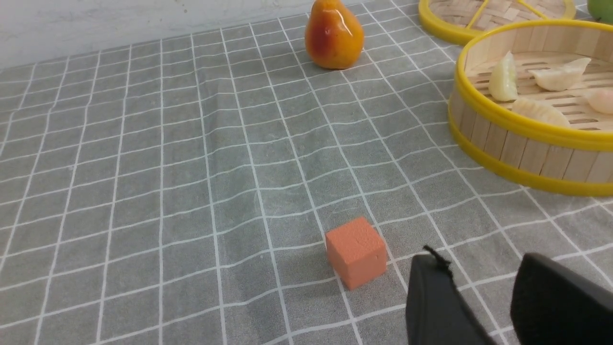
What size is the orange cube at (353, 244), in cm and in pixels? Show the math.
Actual size ≈ 5.0 cm
Endpoints: (343, 224), (371, 280)
Size in the image = √((371 - 343)² + (280 - 224)²) = 63 px
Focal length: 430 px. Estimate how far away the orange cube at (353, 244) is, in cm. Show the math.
Distance from the camera = focal length · actual size / size in the image = 430 · 5.0 / 63 = 34.1 cm
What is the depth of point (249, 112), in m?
0.55
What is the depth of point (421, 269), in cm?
10.2
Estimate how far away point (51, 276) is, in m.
0.40
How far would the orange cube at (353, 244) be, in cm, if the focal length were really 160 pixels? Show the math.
Distance from the camera = focal length · actual size / size in the image = 160 · 5.0 / 63 = 12.7 cm
